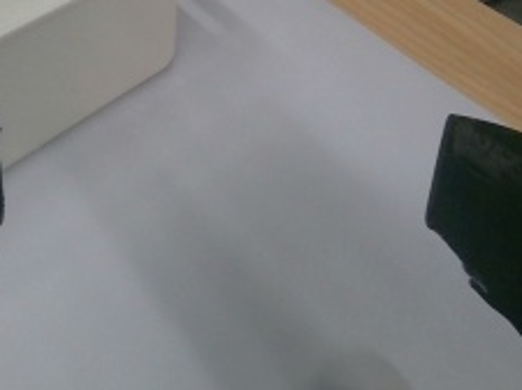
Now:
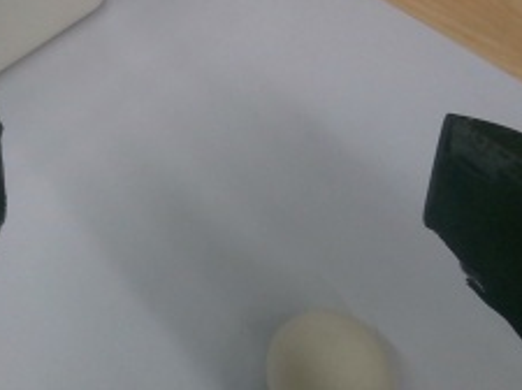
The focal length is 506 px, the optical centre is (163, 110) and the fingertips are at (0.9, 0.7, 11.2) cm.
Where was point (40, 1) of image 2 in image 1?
[118, 64]
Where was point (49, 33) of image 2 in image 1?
[120, 91]
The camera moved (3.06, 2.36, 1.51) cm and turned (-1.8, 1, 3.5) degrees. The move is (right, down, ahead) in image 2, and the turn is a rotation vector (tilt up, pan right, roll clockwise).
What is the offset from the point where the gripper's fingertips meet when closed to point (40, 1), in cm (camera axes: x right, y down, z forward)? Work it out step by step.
Match in image 1: (118, 64)
Lens distortion: small
Without the rotation = (118, 64) rotated by (1.8, -1, -3.5) degrees = (106, 51)
Parallax in x = 106 - 40 = 66 px
Pixels from centre = 106 - 163 = -57 px
Depth = (focal length · move right - pixels from centre · move ahead) / parallax = (506 · 3.06 - (-57) · 1.51) / 66 = (1548.36 - (-86.07)) / 66 = 1634.43 / 66 = 24.8 cm
Right of the camera = (x - centre x) · depth / focal length = (40 - 163) · 24.8 / 506 = -6.0 cm
Down from the camera = (y - centre y) · depth / focal length = (1 - 110) · 24.8 / 506 = -5.3 cm
Offset = (right, down, depth) - fingertips = (-6.0, -5.3, 24.8) - (0.9, 0.7, 11.2) = (-6.9, -6.0, 13.6) cm
Between the fingers? no
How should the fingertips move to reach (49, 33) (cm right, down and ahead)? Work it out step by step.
Match in image 1: (120, 91)
Lens distortion: small
Without the rotation = (120, 91) rotated by (1.8, -1, -3.5) degrees = (109, 78)
Parallax in x = 109 - 49 = 60 px
Pixels from centre = 109 - 163 = -54 px
Depth = (focal length · move right - pixels from centre · move ahead) / parallax = (506 · 3.06 - (-54) · 1.51) / 60 = (1548.36 - (-81.54)) / 60 = 1629.9 / 60 = 27.2 cm
Right of the camera = (x - centre x) · depth / focal length = (49 - 163) · 27.2 / 506 = -6.1 cm
Down from the camera = (y - centre y) · depth / focal length = (33 - 110) · 27.2 / 506 = -4.1 cm
Offset = (right, down, depth) - fingertips = (-6.1, -4.1, 27.2) - (0.9, 0.7, 11.2) = (-7.0, -4.8, 16.0) cm
Between the fingers? no
